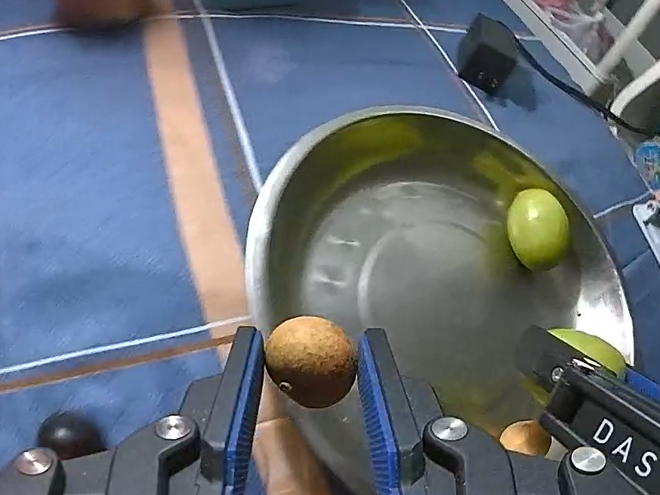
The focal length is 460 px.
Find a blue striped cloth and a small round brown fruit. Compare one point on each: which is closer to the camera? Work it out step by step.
Blue striped cloth: pixel (32, 155), depth ≈ 21.7 cm
Small round brown fruit: pixel (313, 360), depth ≈ 11.4 cm
Compare the depths: 11.4 < 21.7
Answer: small round brown fruit
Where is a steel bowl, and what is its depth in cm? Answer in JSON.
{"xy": [297, 200], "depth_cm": 22.2}
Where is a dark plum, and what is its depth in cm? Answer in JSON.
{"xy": [69, 435], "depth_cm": 13.9}
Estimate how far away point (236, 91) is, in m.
0.281
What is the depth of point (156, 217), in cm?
21.9
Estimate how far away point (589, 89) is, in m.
0.483
